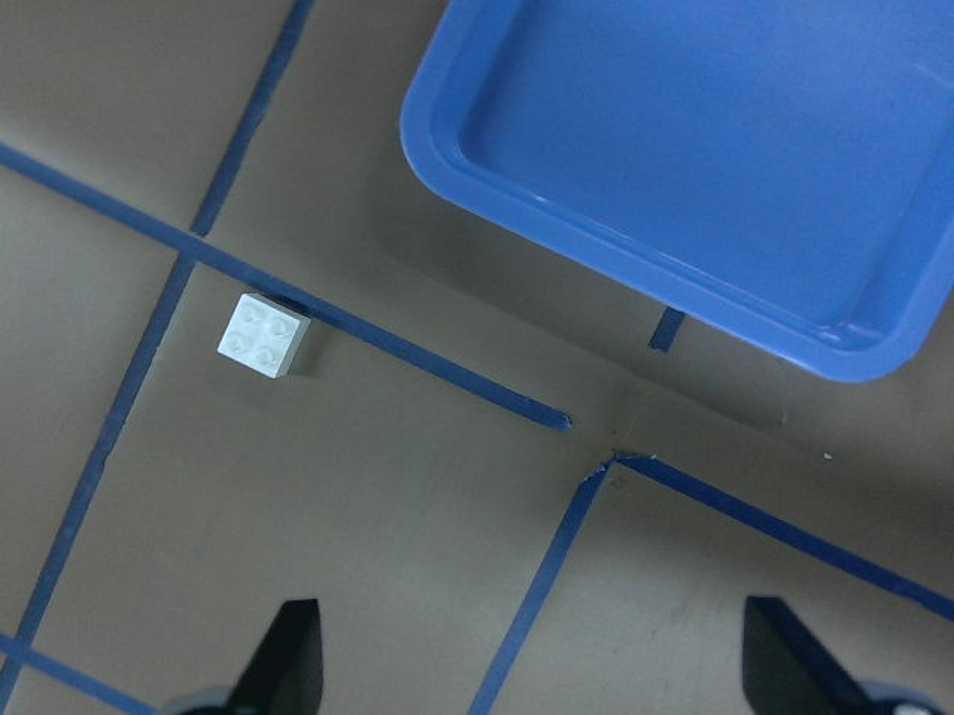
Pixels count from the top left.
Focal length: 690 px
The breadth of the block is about 3.2 centimetres.
